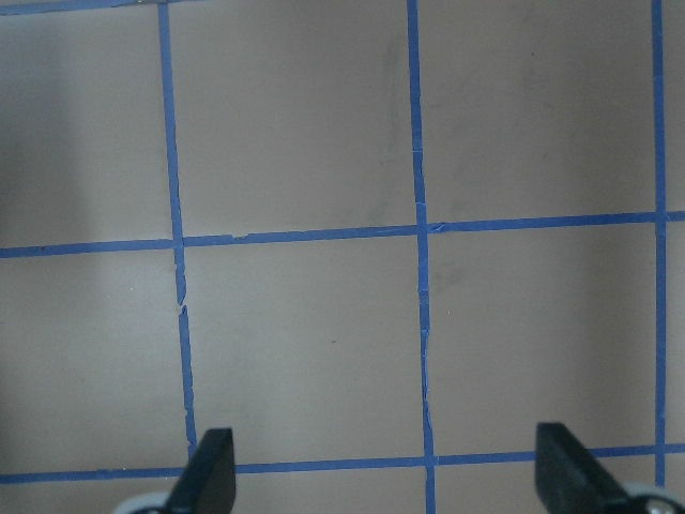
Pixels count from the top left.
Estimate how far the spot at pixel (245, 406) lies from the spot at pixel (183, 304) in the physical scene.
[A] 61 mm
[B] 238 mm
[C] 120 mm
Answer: C
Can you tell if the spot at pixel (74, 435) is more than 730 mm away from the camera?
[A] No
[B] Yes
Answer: A
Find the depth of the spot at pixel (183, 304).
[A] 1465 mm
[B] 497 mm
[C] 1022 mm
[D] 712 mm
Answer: B
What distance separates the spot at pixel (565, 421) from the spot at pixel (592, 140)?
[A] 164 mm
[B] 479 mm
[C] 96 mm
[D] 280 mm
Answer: D
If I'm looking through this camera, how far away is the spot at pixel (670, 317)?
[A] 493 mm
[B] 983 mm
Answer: A
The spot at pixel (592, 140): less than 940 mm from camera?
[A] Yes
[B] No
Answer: A
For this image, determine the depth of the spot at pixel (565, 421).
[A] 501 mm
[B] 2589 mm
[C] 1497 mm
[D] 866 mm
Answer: A
